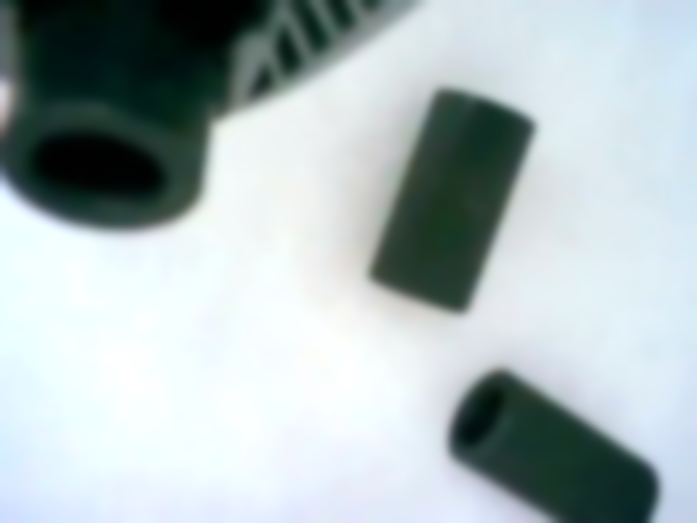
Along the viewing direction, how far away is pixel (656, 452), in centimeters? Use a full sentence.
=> The distance from the camera to pixel (656, 452) is 18.0 cm.
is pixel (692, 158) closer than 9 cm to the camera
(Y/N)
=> N
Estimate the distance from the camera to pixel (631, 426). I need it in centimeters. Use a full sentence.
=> As far as I can tell, pixel (631, 426) is 18.2 cm from the camera.
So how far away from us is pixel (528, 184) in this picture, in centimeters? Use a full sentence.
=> The picture puts pixel (528, 184) at a depth of 20.2 cm.
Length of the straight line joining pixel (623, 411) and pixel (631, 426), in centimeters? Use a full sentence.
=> A string stretched from pixel (623, 411) to pixel (631, 426) would measure 0.6 cm.
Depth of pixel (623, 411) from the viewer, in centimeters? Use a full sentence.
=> The estimated depth of pixel (623, 411) from the camera is 18.3 cm.
